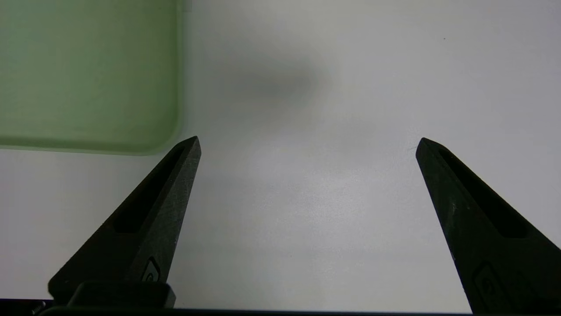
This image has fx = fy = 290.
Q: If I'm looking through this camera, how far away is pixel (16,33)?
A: 20.7cm.
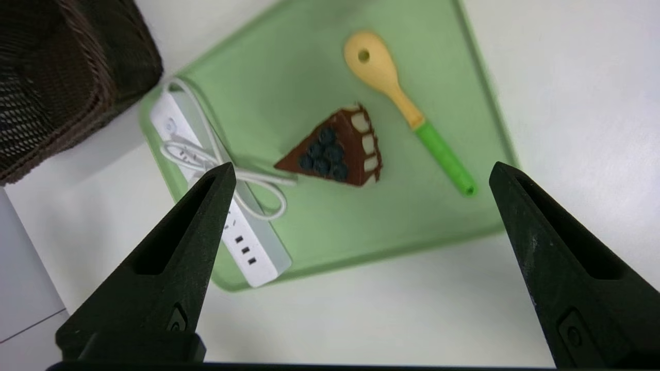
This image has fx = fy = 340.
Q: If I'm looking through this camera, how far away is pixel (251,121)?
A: 36.5cm.
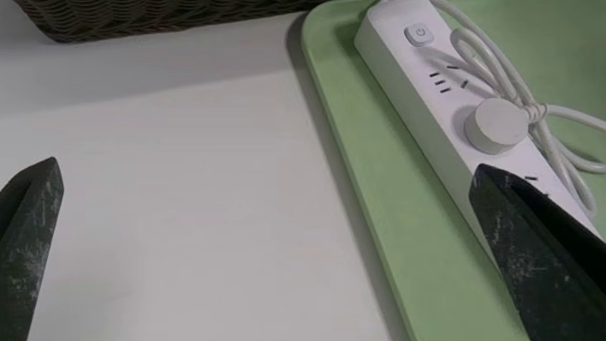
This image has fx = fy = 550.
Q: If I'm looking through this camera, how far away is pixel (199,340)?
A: 28.9cm.
